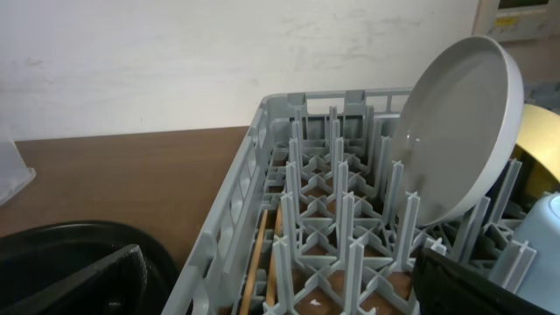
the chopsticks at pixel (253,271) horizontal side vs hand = left
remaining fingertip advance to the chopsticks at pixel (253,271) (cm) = 13.2
